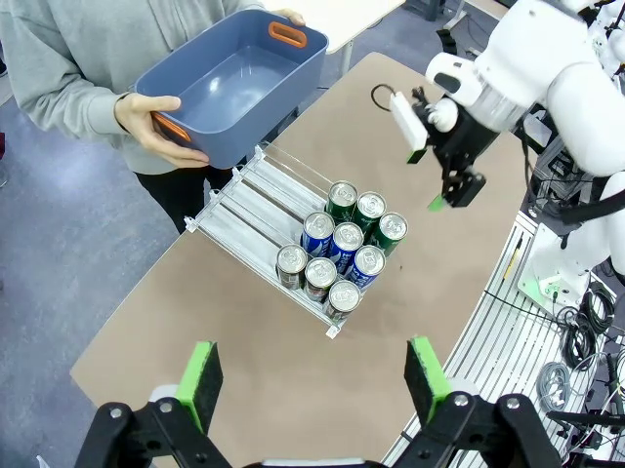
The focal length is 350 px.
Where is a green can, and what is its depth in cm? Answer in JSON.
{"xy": [344, 194], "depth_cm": 60.1}
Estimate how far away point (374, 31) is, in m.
2.404
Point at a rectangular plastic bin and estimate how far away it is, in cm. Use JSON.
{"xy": [248, 70], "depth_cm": 58.8}
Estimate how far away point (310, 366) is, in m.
0.629
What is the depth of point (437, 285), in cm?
70.6
